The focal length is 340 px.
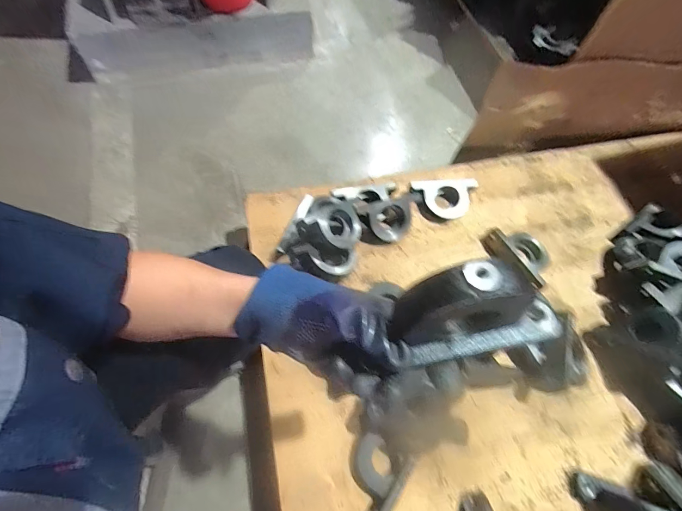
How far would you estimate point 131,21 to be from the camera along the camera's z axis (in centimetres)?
100.3

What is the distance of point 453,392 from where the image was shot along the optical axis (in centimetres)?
56.7

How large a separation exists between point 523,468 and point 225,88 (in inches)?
49.17

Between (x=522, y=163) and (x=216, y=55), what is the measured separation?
3.269 feet

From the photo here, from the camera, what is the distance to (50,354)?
20.6 centimetres

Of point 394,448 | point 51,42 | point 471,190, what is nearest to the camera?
point 394,448

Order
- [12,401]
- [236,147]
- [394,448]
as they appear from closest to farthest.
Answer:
[12,401] → [394,448] → [236,147]

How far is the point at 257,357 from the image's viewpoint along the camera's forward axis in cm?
75.1

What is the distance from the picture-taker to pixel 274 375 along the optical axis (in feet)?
2.070

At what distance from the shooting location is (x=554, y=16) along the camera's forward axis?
41.08 inches

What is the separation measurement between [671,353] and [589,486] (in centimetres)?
26.4

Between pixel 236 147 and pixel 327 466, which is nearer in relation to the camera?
pixel 327 466

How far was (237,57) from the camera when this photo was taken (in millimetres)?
1161

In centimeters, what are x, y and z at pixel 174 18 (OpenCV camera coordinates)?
(-49.0, -69.8, 100.1)

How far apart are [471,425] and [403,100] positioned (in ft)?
3.220

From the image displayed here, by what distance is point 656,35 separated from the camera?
73.6 cm

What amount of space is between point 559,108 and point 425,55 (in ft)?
1.818

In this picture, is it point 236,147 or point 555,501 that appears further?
point 236,147

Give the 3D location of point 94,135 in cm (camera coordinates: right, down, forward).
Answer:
(-76.3, -37.2, 104.5)

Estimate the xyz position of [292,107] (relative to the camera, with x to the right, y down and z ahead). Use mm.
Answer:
(-168, -502, 1165)

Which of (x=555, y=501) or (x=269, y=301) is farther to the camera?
(x=555, y=501)

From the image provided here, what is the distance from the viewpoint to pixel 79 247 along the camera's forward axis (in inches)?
10.44

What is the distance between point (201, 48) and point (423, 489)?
1.294 meters
